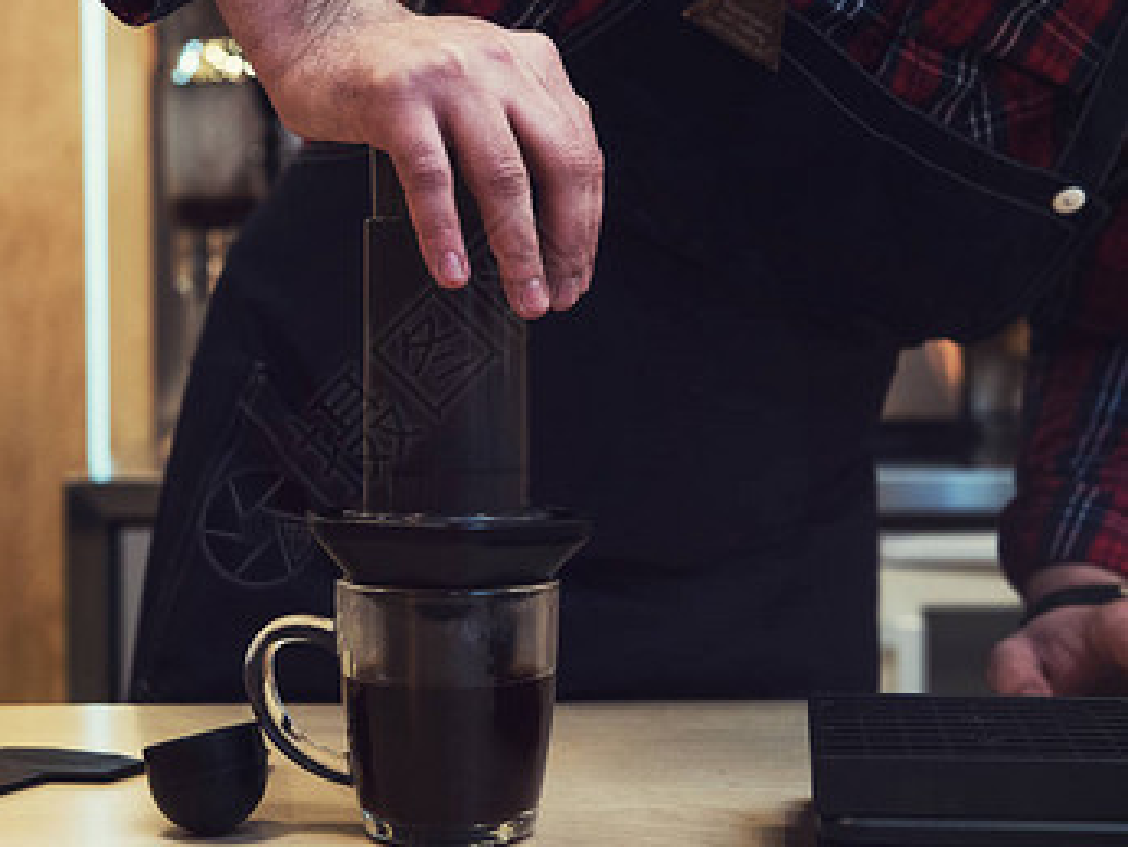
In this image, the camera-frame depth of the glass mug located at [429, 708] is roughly 40.2 inches.
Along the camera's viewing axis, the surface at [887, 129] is 58.1 inches out.
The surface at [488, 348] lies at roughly 40.4 inches from the camera.
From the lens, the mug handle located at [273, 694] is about 43.0 inches away.
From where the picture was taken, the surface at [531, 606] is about 40.7 inches away.
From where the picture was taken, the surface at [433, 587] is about 40.0 inches away.
